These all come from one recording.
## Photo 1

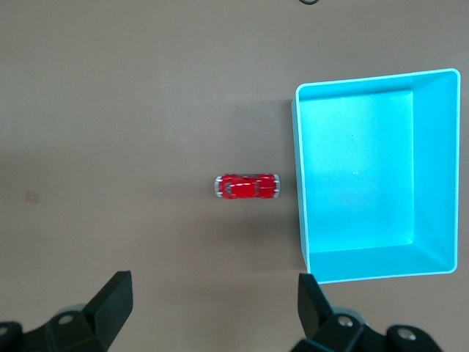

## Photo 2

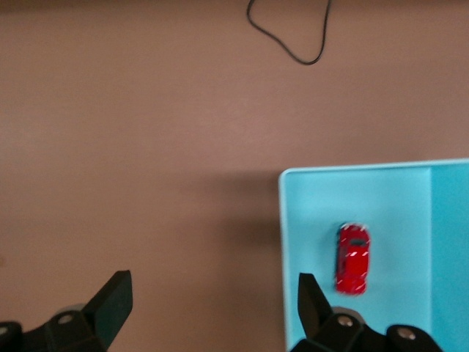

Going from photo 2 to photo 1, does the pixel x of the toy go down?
Yes.
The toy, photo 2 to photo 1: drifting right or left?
Left.
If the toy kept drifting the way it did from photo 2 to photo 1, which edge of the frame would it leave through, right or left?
Left.
